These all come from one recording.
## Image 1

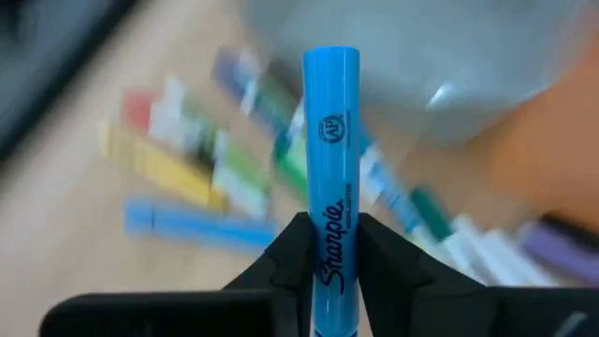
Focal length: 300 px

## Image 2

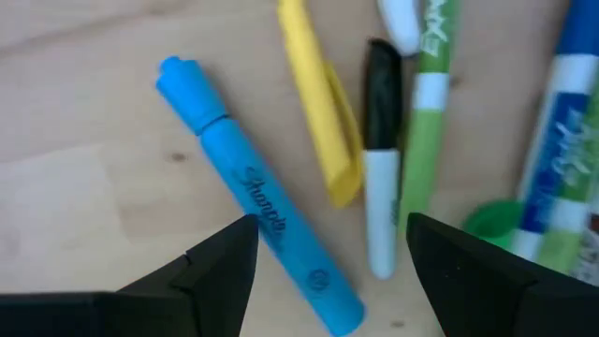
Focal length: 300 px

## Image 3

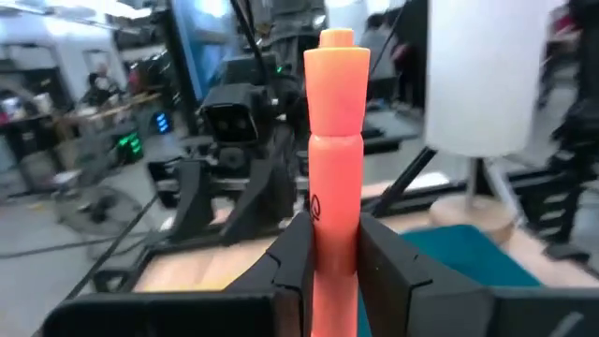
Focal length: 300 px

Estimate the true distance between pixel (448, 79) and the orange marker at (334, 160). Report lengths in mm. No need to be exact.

467

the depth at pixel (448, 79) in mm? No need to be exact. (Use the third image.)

472

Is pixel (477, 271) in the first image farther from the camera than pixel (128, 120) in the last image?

No

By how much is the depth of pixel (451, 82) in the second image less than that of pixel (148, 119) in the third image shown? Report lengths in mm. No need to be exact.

4747

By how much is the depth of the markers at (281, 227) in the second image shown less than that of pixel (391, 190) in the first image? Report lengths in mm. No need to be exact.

100

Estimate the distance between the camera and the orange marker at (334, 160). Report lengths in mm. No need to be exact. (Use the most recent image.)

85

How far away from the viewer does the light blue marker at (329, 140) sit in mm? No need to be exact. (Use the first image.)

85

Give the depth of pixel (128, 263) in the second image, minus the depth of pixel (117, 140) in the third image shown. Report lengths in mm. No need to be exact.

-4127

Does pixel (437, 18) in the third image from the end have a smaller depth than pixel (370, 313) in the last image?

No

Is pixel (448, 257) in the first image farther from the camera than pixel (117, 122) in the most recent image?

No

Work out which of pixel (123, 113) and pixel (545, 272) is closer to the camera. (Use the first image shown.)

pixel (545, 272)

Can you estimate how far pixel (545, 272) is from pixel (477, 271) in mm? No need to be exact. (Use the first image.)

37

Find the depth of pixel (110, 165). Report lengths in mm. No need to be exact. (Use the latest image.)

4136

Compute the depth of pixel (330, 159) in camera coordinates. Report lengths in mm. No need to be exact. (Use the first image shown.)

86

